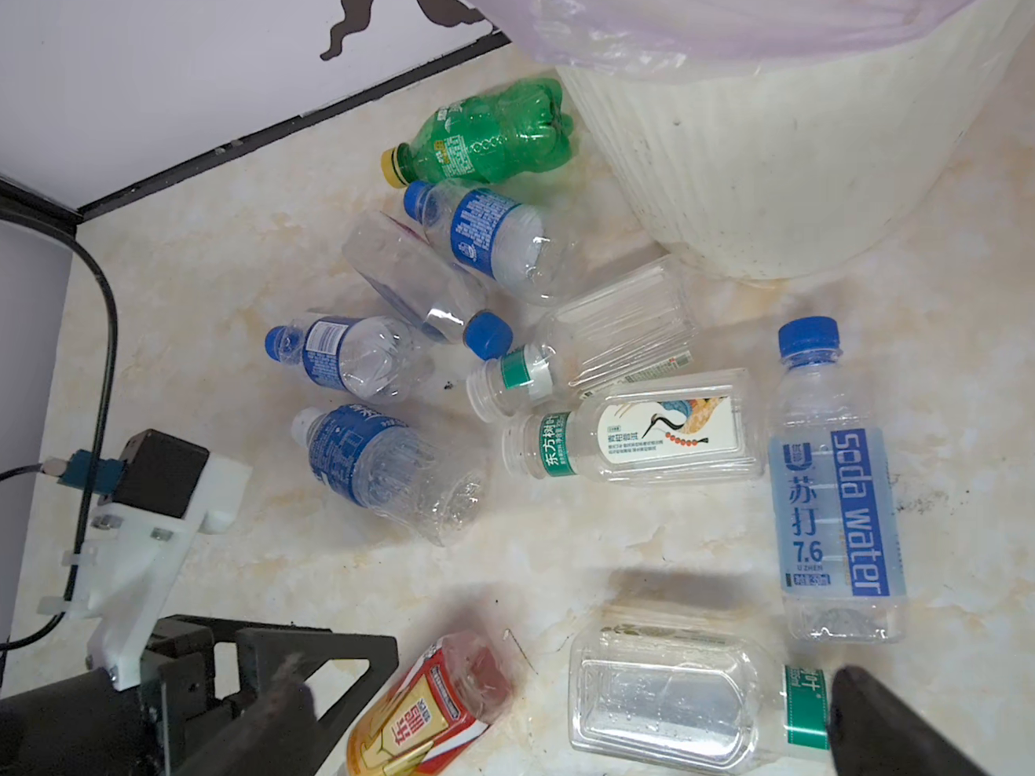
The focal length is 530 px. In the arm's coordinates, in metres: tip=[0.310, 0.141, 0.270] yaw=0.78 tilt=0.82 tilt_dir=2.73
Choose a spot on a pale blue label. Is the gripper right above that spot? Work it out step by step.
Pale blue label: pixel (831, 478)
Going straight down, the gripper lands at: (718, 598)
Gap right in the image ≈ 0.066 m
Gap up in the image ≈ 0.058 m
Image right, in the arm's axes = (cos(yaw), sin(yaw)) = (cos(0.78), sin(0.78)) = (0.711, 0.703)
Image up, in the arm's axes = (-sin(yaw), cos(yaw)) = (-0.703, 0.711)
Move = gap right × image right + gap up × image up = 0.066 × (0.711, 0.703) + 0.058 × (-0.703, 0.711) = (0.006, 0.088) m
New position = tip + move = (0.310, 0.141) + (0.006, 0.088) = (0.316, 0.229) m
Distance to move = √(0.006² + 0.088²) = 0.088 m
Lined up (within 0.02 m)? 0.088 ≥ 0.02, so no
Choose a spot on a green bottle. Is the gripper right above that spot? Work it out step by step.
Green bottle: pixel (495, 135)
Going straight down, the gripper lands at: (718, 598)
Gap right in the image ≈ -0.130 m
Gap up in the image ≈ 0.307 m
Image right, in the arm's axes = (cos(yaw), sin(yaw)) = (cos(0.78), sin(0.78)) = (0.711, 0.703)
Image up, in the arm's axes = (-sin(yaw), cos(yaw)) = (-0.703, 0.711)
Move = gap right × image right + gap up × image up = -0.130 × (0.711, 0.703) + 0.307 × (-0.703, 0.711) = (-0.308, 0.127) m
New position = tip + move = (0.310, 0.141) + (-0.308, 0.127) = (0.002, 0.268) m
Distance to move = √((-0.308)² + 0.127²) = 0.333 m
Lined up (within 0.02 m)? 0.333 ≥ 0.02, so no
